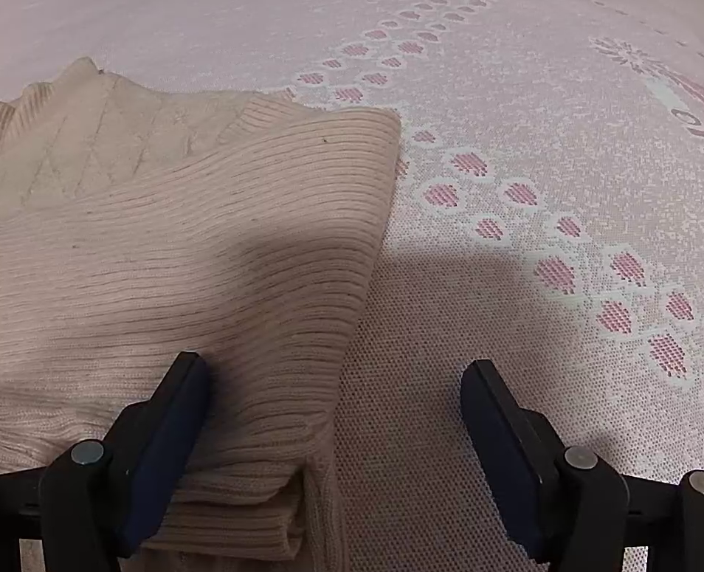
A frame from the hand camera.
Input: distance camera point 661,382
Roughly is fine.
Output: The depth is 123 mm.
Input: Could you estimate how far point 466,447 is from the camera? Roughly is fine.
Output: Depth: 115 mm.
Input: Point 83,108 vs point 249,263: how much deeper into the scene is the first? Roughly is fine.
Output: About 59 mm.
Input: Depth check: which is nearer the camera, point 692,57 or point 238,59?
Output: Point 238,59 is closest.
